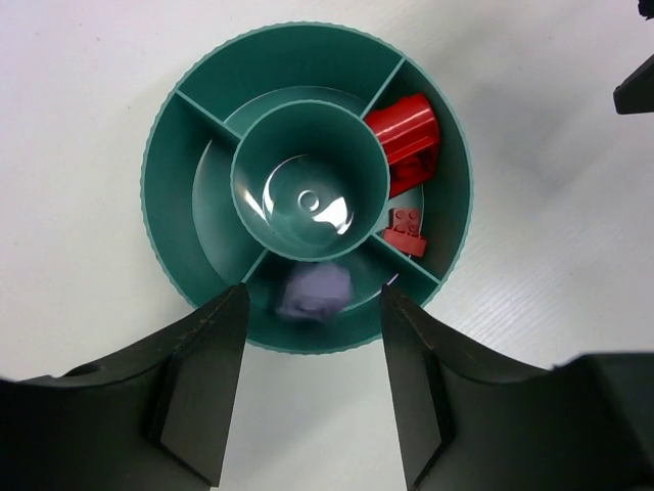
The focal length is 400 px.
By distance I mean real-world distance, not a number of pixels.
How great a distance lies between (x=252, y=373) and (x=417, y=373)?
0.663 ft

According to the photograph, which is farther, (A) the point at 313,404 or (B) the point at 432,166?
(A) the point at 313,404

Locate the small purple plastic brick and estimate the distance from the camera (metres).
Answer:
[310, 287], 0.206 metres

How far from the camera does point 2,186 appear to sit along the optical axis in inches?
10.30

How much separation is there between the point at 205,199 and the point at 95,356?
132 mm

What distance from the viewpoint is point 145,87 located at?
0.873 feet

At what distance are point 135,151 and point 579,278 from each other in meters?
0.320

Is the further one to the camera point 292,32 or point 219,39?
point 219,39

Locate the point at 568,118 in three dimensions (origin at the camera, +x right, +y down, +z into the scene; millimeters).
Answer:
(169, -90, 281)

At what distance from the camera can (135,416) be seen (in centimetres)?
6.4

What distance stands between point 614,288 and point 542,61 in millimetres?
170

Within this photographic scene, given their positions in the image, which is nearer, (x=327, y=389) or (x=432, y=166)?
(x=432, y=166)

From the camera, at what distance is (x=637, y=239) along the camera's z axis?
285mm

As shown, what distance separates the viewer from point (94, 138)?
0.264m

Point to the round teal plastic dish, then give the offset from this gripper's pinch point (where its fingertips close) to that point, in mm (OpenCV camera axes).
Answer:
(164, 205), offset (-75, -38, 46)

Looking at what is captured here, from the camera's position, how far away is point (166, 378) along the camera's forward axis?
7.6cm

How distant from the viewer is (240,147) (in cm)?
15.0

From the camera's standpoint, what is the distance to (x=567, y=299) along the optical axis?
0.927 ft

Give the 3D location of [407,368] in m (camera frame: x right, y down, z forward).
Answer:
(0.019, 0.031, 0.102)
